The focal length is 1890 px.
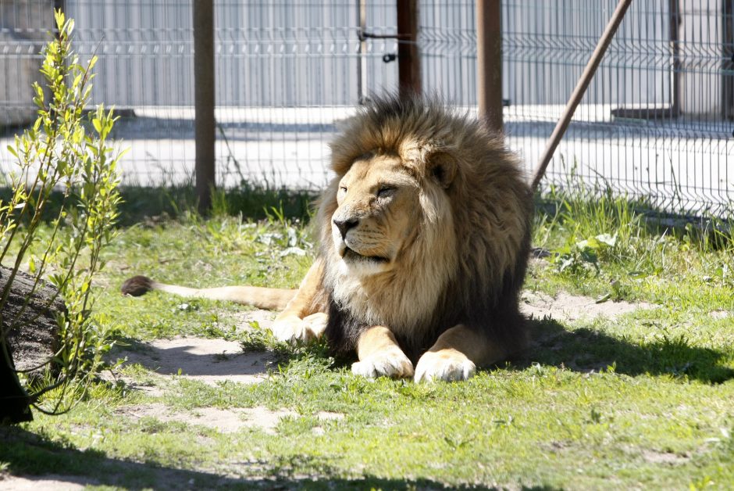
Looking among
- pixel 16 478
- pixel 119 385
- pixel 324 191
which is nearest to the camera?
pixel 16 478

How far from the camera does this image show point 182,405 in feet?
26.9

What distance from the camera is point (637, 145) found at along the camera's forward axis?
1967cm

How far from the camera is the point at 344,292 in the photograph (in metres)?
9.58

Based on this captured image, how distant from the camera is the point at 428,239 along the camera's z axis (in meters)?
9.22

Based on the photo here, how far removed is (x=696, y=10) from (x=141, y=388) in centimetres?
1355

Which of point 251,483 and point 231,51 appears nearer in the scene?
point 251,483

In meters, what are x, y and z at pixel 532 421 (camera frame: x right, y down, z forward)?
(0.64, 0.68, 7.33)

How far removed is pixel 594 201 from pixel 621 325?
151 inches

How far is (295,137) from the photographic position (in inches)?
859

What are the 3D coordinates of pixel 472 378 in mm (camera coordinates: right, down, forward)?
(474, 601, 8531)

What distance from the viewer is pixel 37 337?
28.2 ft

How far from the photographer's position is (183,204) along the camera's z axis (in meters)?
17.1

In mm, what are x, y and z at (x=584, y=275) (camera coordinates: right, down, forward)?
(1461, 202, 12695)

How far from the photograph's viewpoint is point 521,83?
61.2 ft

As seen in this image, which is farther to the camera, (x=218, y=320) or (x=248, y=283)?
(x=248, y=283)

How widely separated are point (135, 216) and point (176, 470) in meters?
10.8

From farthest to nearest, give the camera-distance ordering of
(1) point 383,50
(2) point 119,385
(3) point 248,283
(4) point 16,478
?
(1) point 383,50 → (3) point 248,283 → (2) point 119,385 → (4) point 16,478

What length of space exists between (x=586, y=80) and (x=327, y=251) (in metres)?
4.03

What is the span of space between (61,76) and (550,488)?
2253 millimetres

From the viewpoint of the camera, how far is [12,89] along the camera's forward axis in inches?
1079

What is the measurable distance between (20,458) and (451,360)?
110 inches
